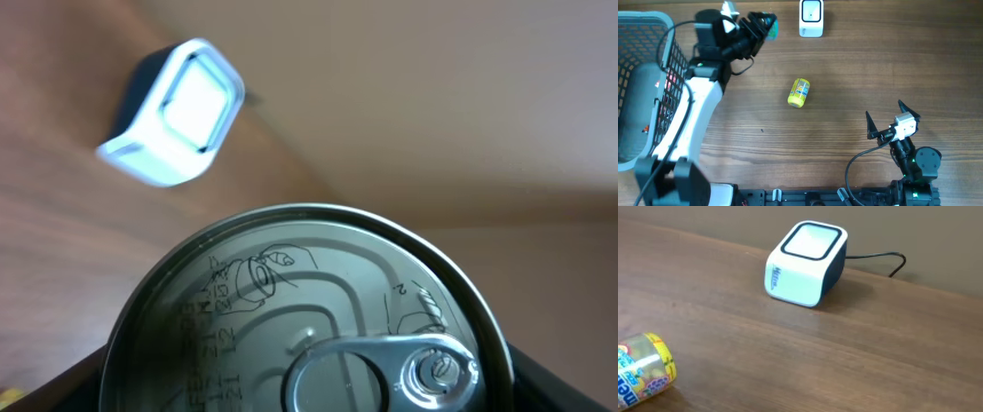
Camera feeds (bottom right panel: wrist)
Question: Depth of point (812,251) from the viewer?
(A) 108 cm
(B) 25 cm
(C) 52 cm
(D) 226 cm
Answer: C

Question: Depth of point (751,352) from the viewer?
(A) 27 cm
(B) 42 cm
Answer: B

Question: Depth of point (798,368) from the viewer?
(A) 76 cm
(B) 11 cm
(C) 20 cm
(D) 40 cm
Answer: D

Question: Depth of point (778,260) from the viewer?
(A) 27 cm
(B) 51 cm
(C) 15 cm
Answer: B

Question: Depth of point (652,391) from the viewer?
(A) 34 cm
(B) 16 cm
(C) 8 cm
Answer: A

Question: Depth of point (787,338) from the viewer?
(A) 79 cm
(B) 25 cm
(C) 45 cm
(D) 14 cm
Answer: C

Question: Point (798,368) to point (652,391), how far?
(A) 4 cm
(B) 8 cm
(C) 14 cm
(D) 2 cm
Answer: C

Question: I want to know how far point (652,207) is from the camera.
(A) 80 cm
(B) 129 cm
Answer: A

